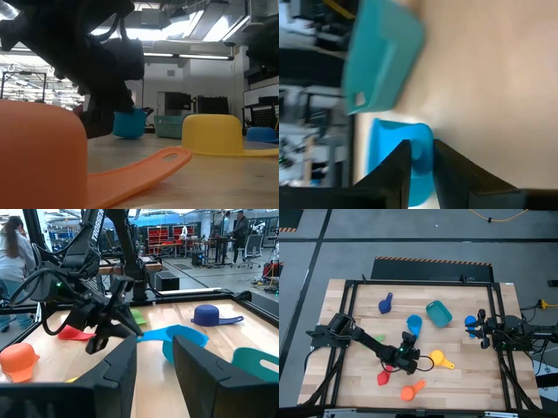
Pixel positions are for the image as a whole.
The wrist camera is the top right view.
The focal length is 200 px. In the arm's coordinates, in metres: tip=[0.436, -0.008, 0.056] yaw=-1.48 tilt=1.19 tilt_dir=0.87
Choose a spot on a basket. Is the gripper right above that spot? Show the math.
Basket: at (381, 55)
Going straight down, the gripper lands at: (421, 147)
Offset right in the picture: about -0.155 m
Offset up in the picture: about 0.179 m
Picture right, in the arm's axes = (cos(yaw), sin(yaw)) = (cos(-1.48), sin(-1.48)) = (0.091, -0.996)
Picture up, in the arm's axes = (-sin(yaw), cos(yaw)) = (0.996, 0.091)
Move = offset right * picture right + offset up * picture up = -0.155 * (0.091, -0.996) + 0.179 * (0.996, 0.091) = (0.164, 0.171) m
Goal = tip + move = (0.436, -0.008) + (0.164, 0.171) = (0.600, 0.163) m
Distance to move = sqrt(0.164^2 + 0.171^2) = 0.237 m
Lined up (within 0.02 m)? 0.237 >= 0.02, so no
